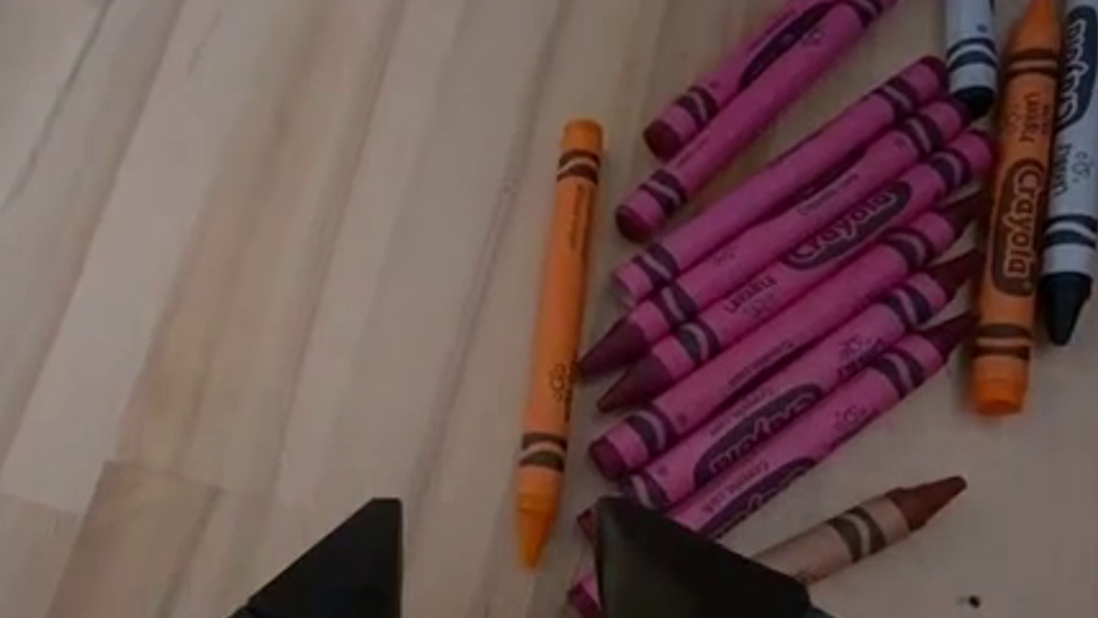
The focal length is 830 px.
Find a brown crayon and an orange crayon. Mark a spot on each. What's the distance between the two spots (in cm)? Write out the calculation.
Brown crayon: at (850, 537), depth ≈ 14.2 cm
Orange crayon: at (555, 337), depth ≈ 16.1 cm
Gap across the image ≈ 6.0 cm
Depth gap = 16.1 - 14.2 = 1.9 cm
Total distance = √(gap across the image² + depth gap²) = √(6.0² + 1.9²) = 6.3 cm
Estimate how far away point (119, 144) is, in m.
0.195
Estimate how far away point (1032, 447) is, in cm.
14.7
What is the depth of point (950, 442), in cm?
14.9
